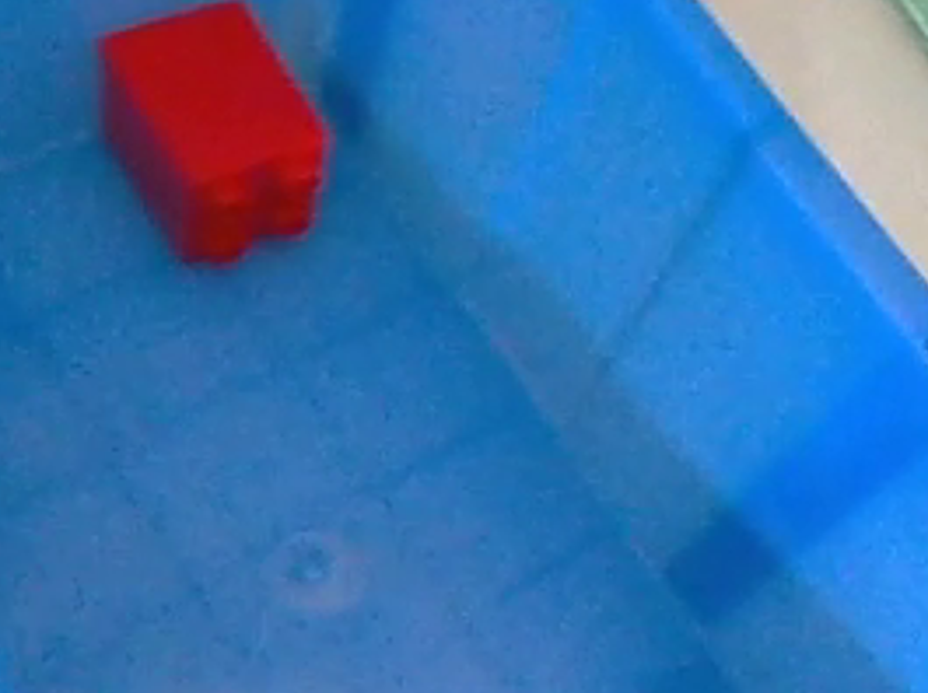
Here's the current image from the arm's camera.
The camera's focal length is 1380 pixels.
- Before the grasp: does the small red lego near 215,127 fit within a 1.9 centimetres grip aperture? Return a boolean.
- False
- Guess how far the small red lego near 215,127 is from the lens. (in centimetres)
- Approx. 27.3 centimetres.
